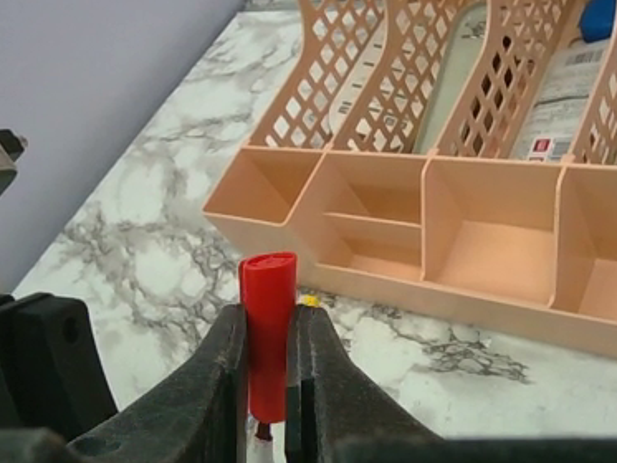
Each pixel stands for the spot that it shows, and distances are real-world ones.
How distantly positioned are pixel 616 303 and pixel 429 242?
0.364ft

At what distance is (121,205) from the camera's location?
69.9 cm

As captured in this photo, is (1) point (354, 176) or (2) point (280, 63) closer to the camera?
(1) point (354, 176)

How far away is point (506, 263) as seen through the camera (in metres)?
0.39

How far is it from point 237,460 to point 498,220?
329 millimetres

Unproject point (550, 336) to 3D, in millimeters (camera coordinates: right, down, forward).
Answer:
(137, 60, 369)

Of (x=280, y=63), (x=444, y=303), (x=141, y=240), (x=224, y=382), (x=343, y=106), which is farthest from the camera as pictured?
(x=280, y=63)

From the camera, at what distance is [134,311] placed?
58.2 centimetres

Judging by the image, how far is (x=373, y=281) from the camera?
425 millimetres

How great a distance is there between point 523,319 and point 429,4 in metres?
0.28

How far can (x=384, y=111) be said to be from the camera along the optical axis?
481 millimetres

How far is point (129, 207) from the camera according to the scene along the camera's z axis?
68.9cm

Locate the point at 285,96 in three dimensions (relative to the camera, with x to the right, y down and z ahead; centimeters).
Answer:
(-1.8, -10.5, 51.1)

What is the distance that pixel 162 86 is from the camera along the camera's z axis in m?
0.82

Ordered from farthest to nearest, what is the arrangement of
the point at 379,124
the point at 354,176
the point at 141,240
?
the point at 141,240, the point at 379,124, the point at 354,176

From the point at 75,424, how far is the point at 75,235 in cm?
55.9

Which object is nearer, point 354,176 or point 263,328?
point 263,328

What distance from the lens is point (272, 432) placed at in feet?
0.52

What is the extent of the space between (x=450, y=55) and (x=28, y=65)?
463 millimetres

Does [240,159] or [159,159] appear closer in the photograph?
[240,159]

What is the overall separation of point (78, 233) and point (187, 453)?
27.01 inches

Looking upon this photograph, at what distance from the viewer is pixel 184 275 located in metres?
0.58

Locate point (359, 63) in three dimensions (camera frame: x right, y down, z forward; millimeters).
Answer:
(45, -148, 578)
